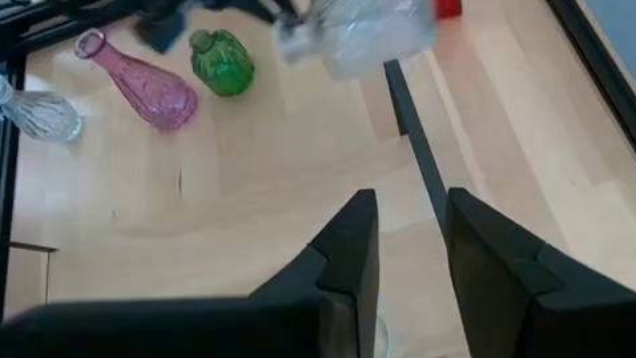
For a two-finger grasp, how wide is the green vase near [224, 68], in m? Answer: 0.085 m
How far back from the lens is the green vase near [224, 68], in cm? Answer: 51.2 cm
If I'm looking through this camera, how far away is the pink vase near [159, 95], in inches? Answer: 19.8 in
